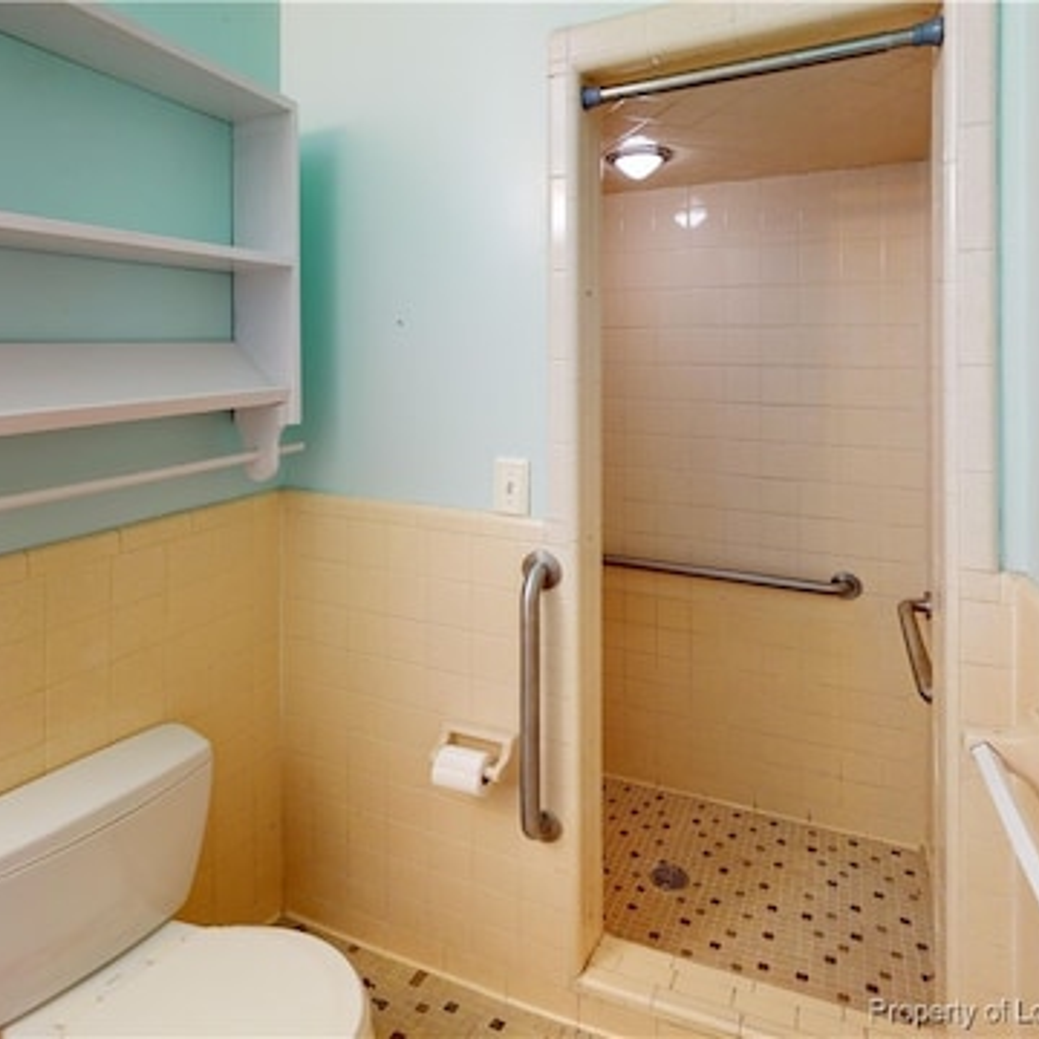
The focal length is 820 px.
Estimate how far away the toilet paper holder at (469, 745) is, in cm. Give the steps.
Opposite edges: (430, 755), (514, 755)
Actual size ≈ 16.0 cm
Apparent size = 514 − 430 = 84 px
Distance = focal length × actual size / apparent size = 820 × 16.0 / 84 = 156.2 cm
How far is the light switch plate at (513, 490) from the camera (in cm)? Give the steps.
Opposite edges: (512, 457), (512, 515)
Actual size ≈ 10.9 cm
Apparent size = 515 − 457 = 58 px
Distance = focal length × actual size / apparent size = 820 × 10.9 / 58 = 154.1 cm
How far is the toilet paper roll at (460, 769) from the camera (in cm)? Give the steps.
Opposite edges: (430, 769), (488, 769)
Actual size ≈ 10.6 cm
Apparent size = 488 − 430 = 58 px
Distance = focal length × actual size / apparent size = 820 × 10.6 / 58 = 149.9 cm
